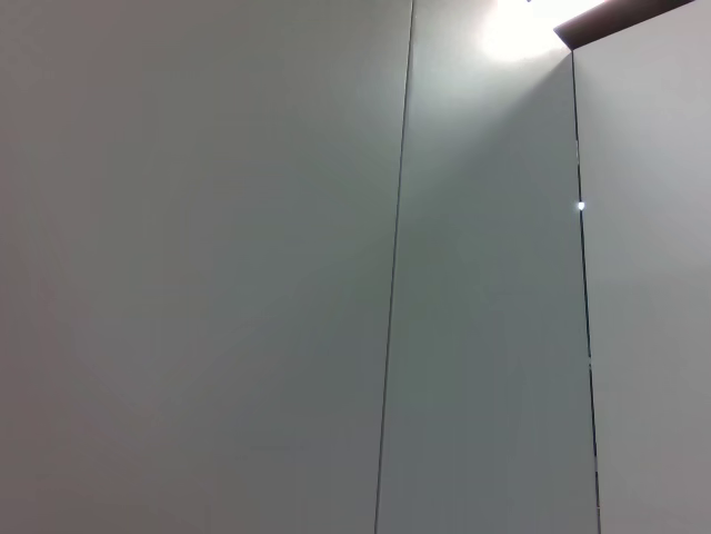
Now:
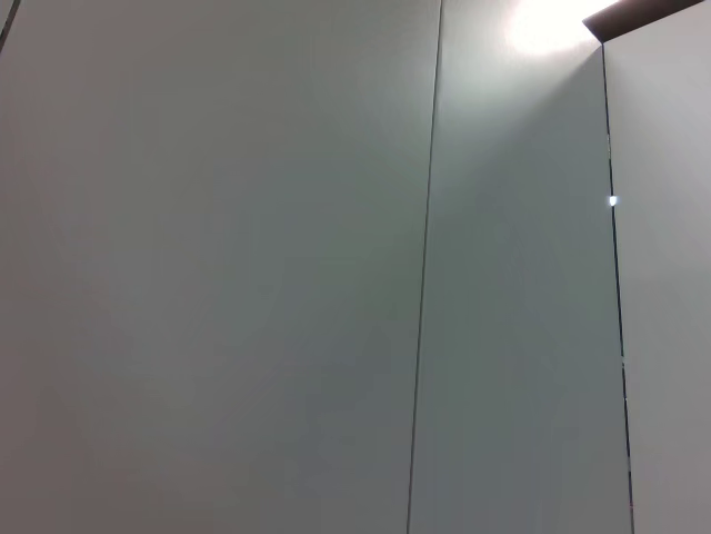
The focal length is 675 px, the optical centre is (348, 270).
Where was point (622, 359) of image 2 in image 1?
[589, 360]
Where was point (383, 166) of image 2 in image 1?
[354, 170]
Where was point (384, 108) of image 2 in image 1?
[355, 112]
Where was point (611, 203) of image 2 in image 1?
[579, 207]
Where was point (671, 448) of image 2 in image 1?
[637, 450]
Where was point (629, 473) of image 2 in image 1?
[596, 475]
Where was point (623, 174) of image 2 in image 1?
[591, 180]
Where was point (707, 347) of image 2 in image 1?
[671, 351]
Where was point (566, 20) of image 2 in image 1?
[537, 28]
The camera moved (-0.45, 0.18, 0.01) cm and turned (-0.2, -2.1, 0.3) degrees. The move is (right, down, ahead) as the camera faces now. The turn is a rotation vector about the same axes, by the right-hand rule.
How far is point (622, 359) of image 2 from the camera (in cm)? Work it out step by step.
In image 1: (589, 360)
Lens distortion: small
With the camera's turn undone = (589, 360) rotated by (0.2, 2.1, -0.3) degrees = (618, 357)
Parallax in x = 618 - 622 = -4 px, too small to triangulate
Depth ≈ 95.1 cm
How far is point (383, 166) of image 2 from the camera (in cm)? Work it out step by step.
In image 1: (354, 170)
Lens distortion: small
With the camera's turn undone = (354, 170) rotated by (0.2, 2.1, -0.3) degrees = (378, 167)
Parallax in x = 378 - 383 = -5 px, too small to triangulate
Depth ≈ 63.7 cm
